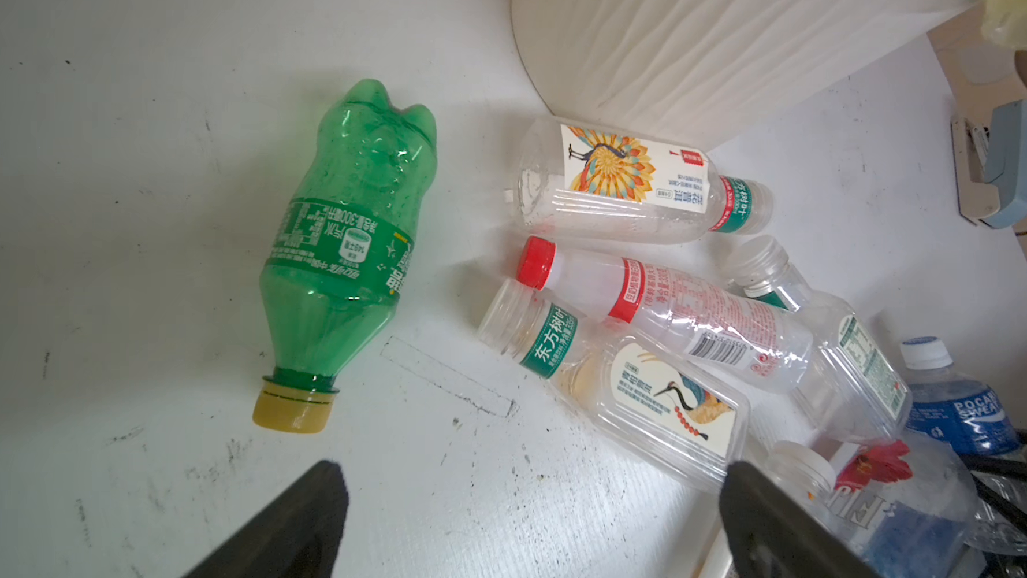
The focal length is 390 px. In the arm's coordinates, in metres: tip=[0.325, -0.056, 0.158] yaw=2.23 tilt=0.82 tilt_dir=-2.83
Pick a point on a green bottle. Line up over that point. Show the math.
Green bottle: pixel (347, 241)
Spot straight below the gripper: (444, 431)
Gap right in the picture ~ -0.056 m
Gap up in the picture ~ 0.081 m
Picture right, in the arm's axes = (cos(yaw), sin(yaw)) = (cos(2.23), sin(2.23)) = (-0.612, 0.790)
Picture up, in the arm's axes = (-sin(yaw), cos(yaw)) = (-0.790, -0.612)
Move = gap right * picture right + gap up * picture up = -0.056 * (-0.612, 0.790) + 0.081 * (-0.790, -0.612) = (-0.030, -0.094) m
Goal = tip + move = (0.325, -0.056) + (-0.030, -0.094) = (0.295, -0.150) m
Length of the move = sqrt((-0.030)**2 + (-0.094)**2) = 0.099 m
Lined up already (within 0.02 m)? 0.099 >= 0.02, so no
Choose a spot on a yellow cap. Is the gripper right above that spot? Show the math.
Yellow cap: pixel (294, 403)
Spot straight below the gripper: (444, 431)
Gap right in the picture ~ -0.071 m
Gap up in the picture ~ 0.017 m
Picture right, in the arm's axes = (cos(yaw), sin(yaw)) = (cos(2.23), sin(2.23)) = (-0.612, 0.790)
Picture up, in the arm's axes = (-sin(yaw), cos(yaw)) = (-0.790, -0.612)
Move = gap right * picture right + gap up * picture up = -0.071 * (-0.612, 0.790) + 0.017 * (-0.790, -0.612) = (0.030, -0.066) m
Goal = tip + move = (0.325, -0.056) + (0.030, -0.066) = (0.355, -0.122) m
Length of the move = sqrt(0.030**2 + (-0.066)**2) = 0.072 m
Lined up (within 0.02 m)? 0.072 >= 0.02, so no
